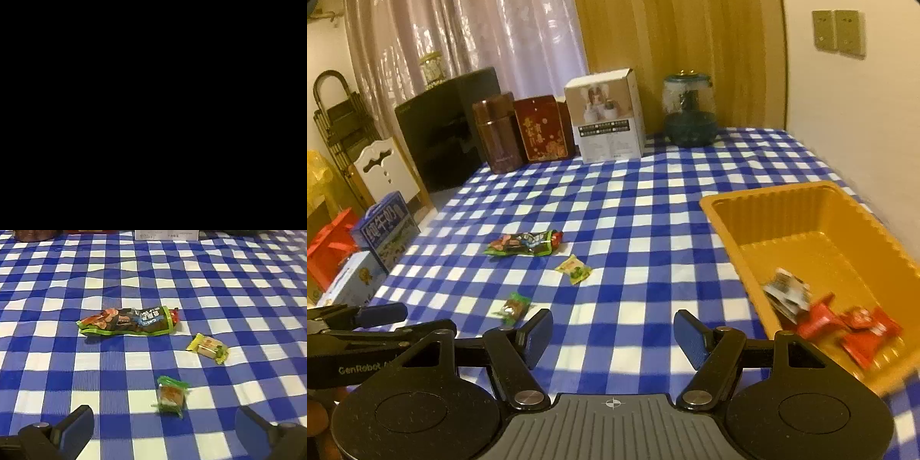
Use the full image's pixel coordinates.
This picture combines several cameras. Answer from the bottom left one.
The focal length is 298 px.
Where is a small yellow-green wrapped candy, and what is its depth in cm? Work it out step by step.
Position in the image: (209, 349)
Edges: (191, 340), (228, 356)
Size in the image = √((228 - 191)² + (356 - 340)²) = 40 px
Real size ≈ 4.5 cm
Depth = focal length · real size / size in the image = 298 · 4.5 / 40 = 33.5 cm
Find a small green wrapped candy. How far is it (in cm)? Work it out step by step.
Position in the image: (171, 397)
Edges: (156, 393), (186, 399)
Size in the image = √((186 - 156)² + (399 - 393)²) = 31 px
Real size ≈ 2.8 cm
Depth = focal length · real size / size in the image = 298 · 2.8 / 31 = 26.9 cm
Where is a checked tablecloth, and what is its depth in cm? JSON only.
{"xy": [133, 277], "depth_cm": 45.0}
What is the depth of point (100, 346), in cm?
32.4
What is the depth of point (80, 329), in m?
0.323
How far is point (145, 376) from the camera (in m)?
0.297
